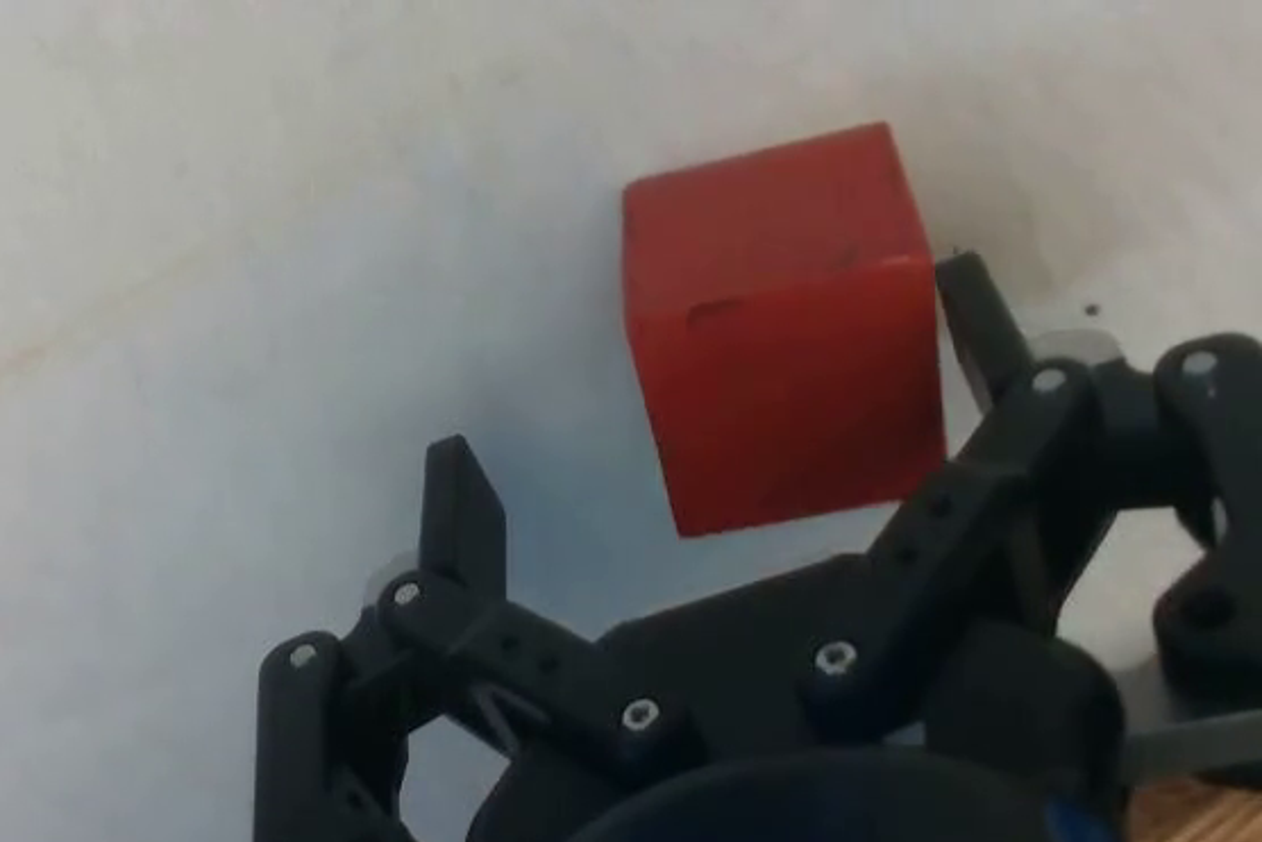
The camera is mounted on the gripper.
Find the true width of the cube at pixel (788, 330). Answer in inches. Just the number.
1.8
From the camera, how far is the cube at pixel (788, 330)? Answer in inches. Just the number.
8.5
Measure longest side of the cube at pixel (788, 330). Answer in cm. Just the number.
6.6
